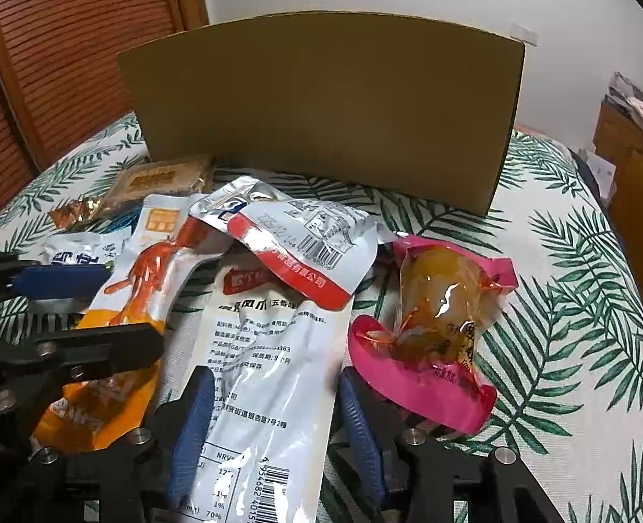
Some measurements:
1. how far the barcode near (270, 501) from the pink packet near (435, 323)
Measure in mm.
Straight line: 85 mm.
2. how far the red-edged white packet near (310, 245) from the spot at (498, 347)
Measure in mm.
Straight line: 104 mm.
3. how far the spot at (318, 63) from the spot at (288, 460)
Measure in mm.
Straight line: 202 mm.
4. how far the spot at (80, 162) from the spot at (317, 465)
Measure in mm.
Straight line: 435 mm.
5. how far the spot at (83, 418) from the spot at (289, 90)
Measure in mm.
Straight line: 215 mm.
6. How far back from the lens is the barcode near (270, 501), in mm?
I'd say 80 mm.
